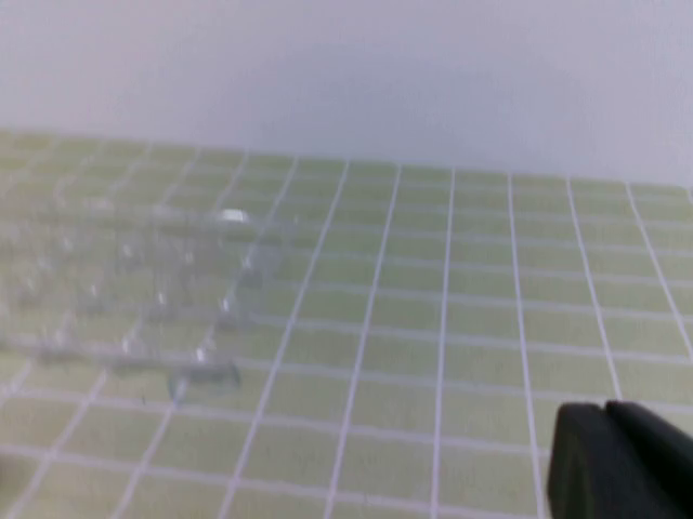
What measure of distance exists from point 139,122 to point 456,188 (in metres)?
0.304

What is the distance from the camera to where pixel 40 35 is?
23.71 inches

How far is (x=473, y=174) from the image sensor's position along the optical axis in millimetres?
580

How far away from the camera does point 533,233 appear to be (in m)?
0.502

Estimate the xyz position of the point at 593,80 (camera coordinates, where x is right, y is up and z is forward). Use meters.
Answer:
(0.195, 0.152, 0.519)

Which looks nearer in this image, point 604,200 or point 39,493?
point 39,493

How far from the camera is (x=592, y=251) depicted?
1.583 ft

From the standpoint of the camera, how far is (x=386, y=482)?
318mm

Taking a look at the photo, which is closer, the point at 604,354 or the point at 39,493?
the point at 39,493

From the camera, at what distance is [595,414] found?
0.355 feet

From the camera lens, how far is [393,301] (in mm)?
433

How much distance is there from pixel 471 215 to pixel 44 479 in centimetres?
35.2

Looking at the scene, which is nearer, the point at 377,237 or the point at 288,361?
the point at 288,361

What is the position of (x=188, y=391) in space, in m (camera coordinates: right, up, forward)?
(-0.086, -0.065, 0.364)

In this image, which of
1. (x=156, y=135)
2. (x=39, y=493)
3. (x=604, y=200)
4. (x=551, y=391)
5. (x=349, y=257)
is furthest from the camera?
(x=156, y=135)

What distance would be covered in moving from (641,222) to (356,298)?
0.245 metres

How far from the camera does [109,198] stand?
1.747ft

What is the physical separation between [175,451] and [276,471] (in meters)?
0.053

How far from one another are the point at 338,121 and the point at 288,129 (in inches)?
1.86

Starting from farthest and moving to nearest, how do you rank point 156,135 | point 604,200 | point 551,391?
point 156,135
point 604,200
point 551,391

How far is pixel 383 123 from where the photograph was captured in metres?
0.575

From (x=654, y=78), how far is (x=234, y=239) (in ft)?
1.129

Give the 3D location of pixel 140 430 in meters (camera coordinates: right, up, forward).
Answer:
(-0.105, -0.081, 0.341)
